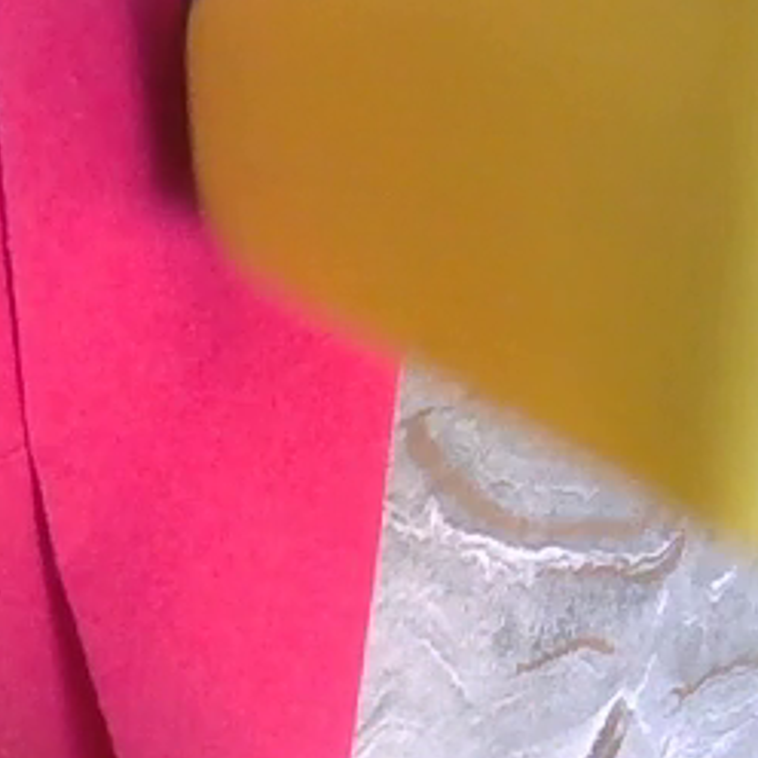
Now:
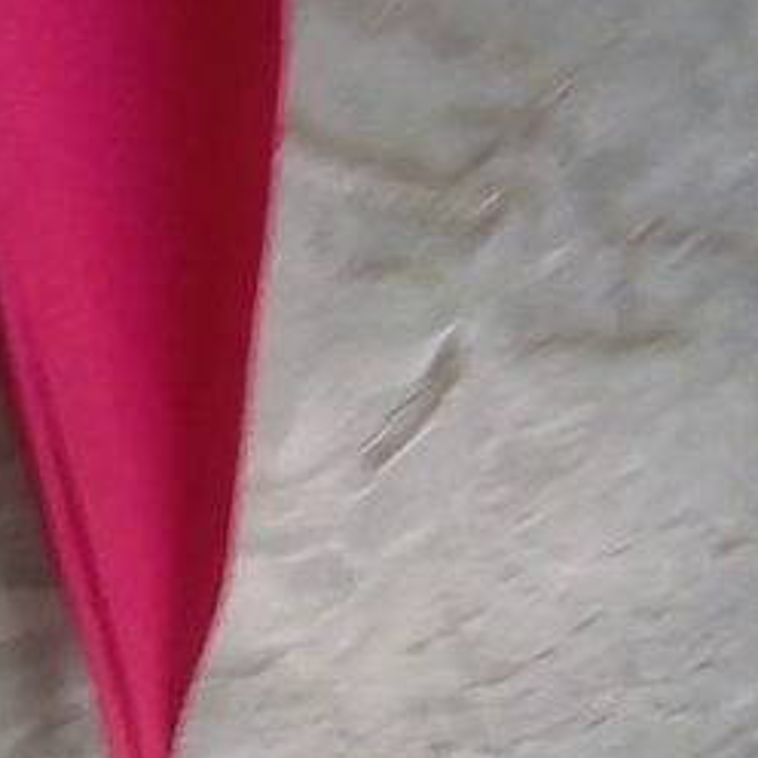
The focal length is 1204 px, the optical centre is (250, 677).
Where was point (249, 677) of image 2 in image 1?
out of view
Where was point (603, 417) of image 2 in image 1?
[744, 740]
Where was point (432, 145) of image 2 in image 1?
[622, 494]
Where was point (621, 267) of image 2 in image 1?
out of view
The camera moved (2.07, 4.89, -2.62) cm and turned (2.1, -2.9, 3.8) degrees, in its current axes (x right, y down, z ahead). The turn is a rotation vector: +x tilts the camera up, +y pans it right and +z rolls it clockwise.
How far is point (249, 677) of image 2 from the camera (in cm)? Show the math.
Same point in image 1: out of view, so can't triangulate
Depth by eye ~ 13.7 cm
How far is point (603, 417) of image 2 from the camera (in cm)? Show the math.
Same point in image 1: (744, 740)
Lens distortion: small
Without the rotation = (744, 740) rotated by (-2.1, 2.9, -3.8) degrees = (823, 750)
Parallax in y = 750 - 417 = 333 px
Pixels from centre = 750 - 677 = 73 px
Depth = (focal length * move down - pixels from centre * move ahead) / parallax = (1204 * 4.89 - 73 * (-2.62)) / 333 = (5887.56 - (-191.26)) / 333 = 6078.82 / 333 = 18.3 cm
